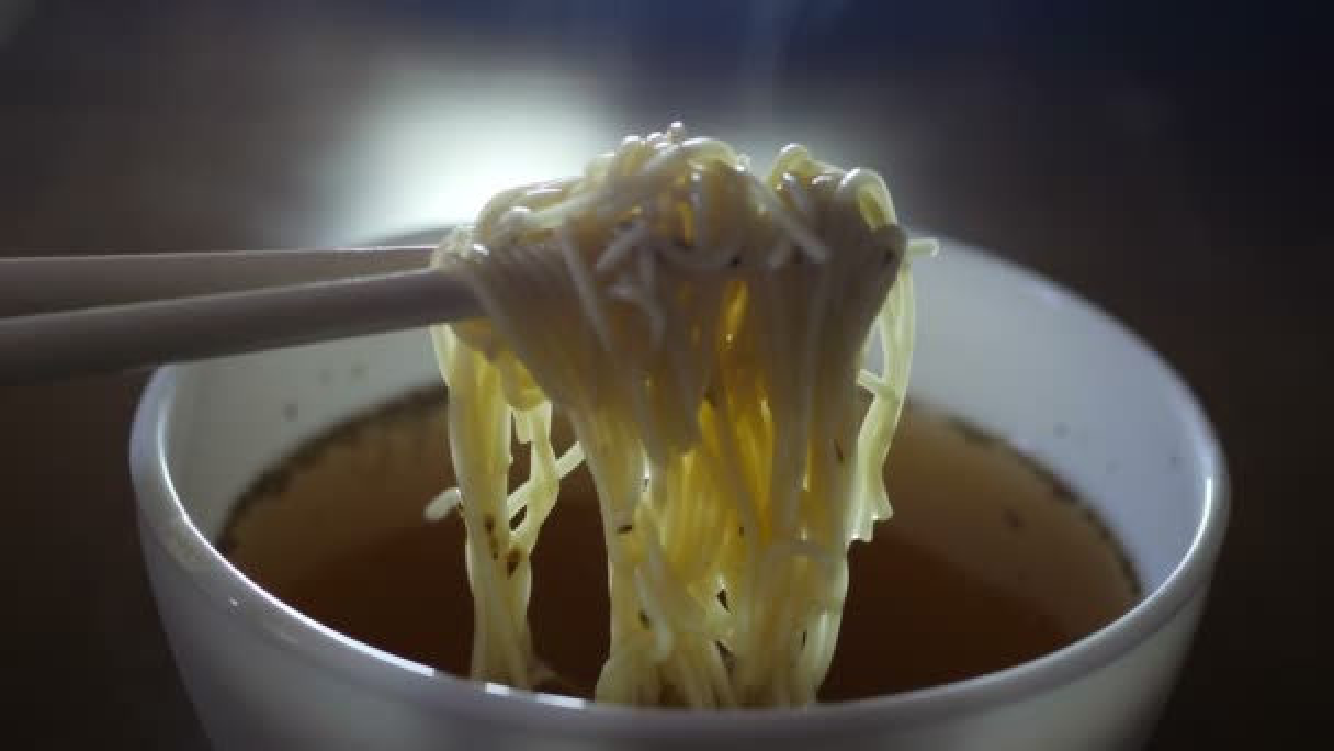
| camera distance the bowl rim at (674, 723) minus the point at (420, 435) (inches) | -4.4 |
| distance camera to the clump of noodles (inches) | 11.3 |
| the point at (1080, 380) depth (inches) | 13.8 |
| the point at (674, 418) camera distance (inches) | 11.3 |
